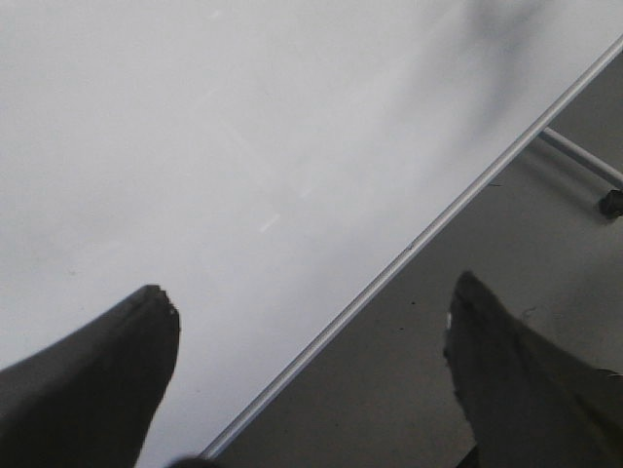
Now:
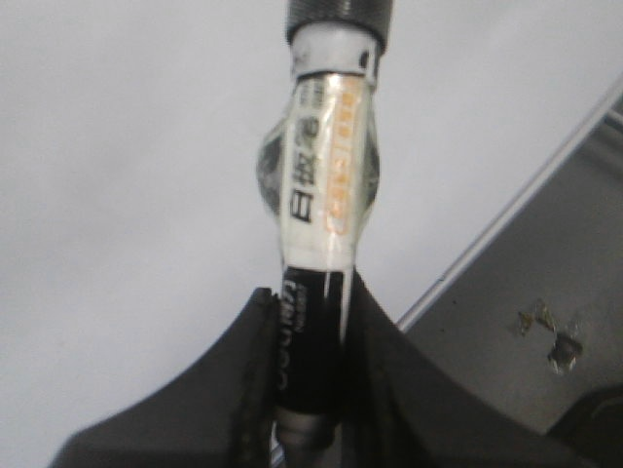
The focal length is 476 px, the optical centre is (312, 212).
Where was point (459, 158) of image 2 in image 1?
[431, 137]
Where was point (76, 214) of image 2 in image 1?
[106, 142]
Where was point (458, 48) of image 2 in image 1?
[435, 39]
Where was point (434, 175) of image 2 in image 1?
[410, 149]
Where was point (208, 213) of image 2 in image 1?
[218, 158]
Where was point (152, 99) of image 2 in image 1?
[180, 49]
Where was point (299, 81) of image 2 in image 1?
moved
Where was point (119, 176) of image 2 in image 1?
[146, 114]
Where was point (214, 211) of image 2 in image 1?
[223, 157]
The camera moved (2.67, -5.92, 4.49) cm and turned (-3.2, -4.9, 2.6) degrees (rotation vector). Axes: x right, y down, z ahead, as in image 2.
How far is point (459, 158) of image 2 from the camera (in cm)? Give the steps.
Same point in image 1: (431, 137)
Lens distortion: small
Without the rotation = (431, 137) rotated by (3.2, 4.9, -2.6) degrees = (473, 101)
Disparity in y = 101 - 158 = -57 px
Pixels from centre = 101 - 212 = -111 px
Depth = (focal length * move down - pixels from centre * move ahead) / disparity = (476 * (-5.92) - (-111) * 4.49) / (-57) = (-2817.92 - (-498.39)) / (-57) = -2319.53 / (-57) = 40.7 cm
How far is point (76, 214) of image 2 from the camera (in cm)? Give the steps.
Same point in image 1: (106, 142)
Lens distortion: small
Without the rotation = (106, 142) rotated by (3.2, 4.9, -2.6) degrees = (148, 126)
Disparity in y = 126 - 214 = -88 px
Pixels from centre = 126 - 212 = -86 px
Depth = (focal length * move down - pixels from centre * move ahead) / disparity = (476 * (-5.92) - (-86) * 4.49) / (-88) = (-2817.92 - (-386.14)) / (-88) = -2431.78 / (-88) = 27.6 cm
